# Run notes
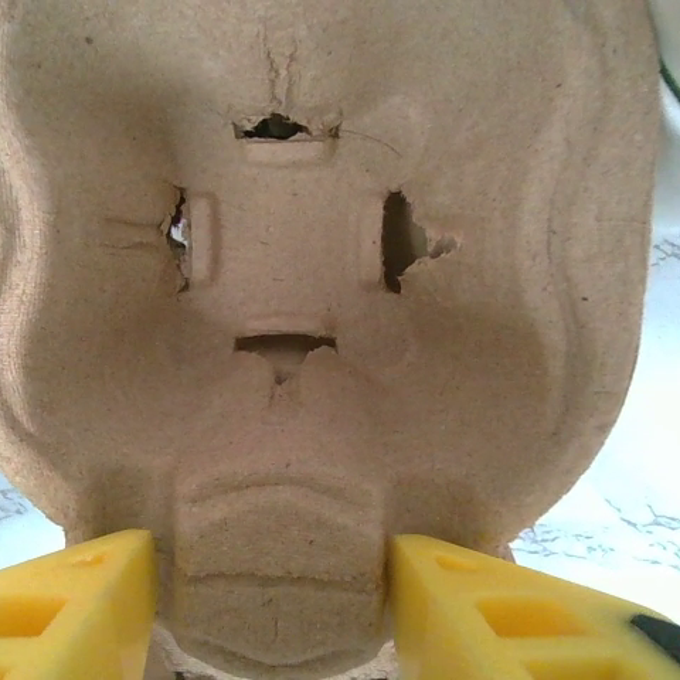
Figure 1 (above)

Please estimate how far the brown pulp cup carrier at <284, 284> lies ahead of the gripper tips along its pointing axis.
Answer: About 5.3 cm.
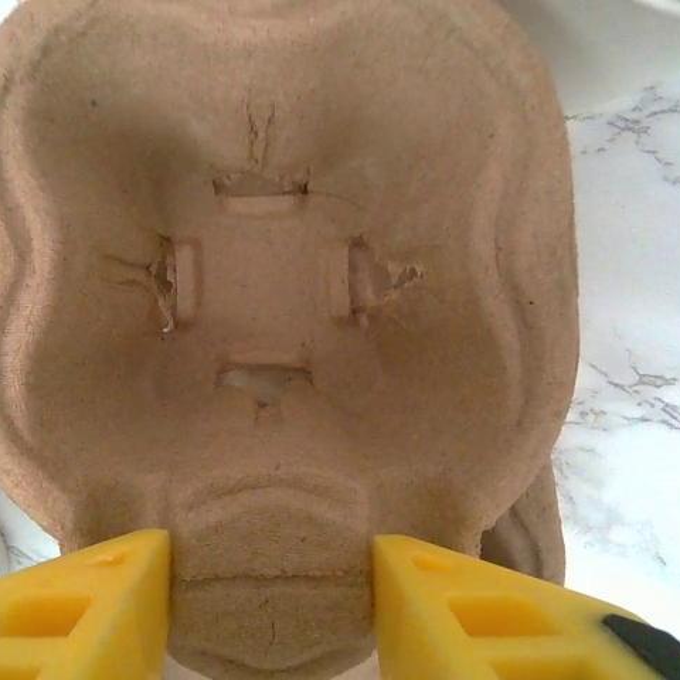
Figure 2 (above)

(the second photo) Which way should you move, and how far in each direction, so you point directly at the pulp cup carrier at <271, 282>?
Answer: Approximately 0.0 cm to the left and 2.6 cm up.
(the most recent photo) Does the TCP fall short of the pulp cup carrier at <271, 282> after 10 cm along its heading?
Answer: No
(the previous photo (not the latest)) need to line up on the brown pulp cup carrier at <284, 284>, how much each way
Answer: The move is 0.2 cm to the right and 2.9 cm up.
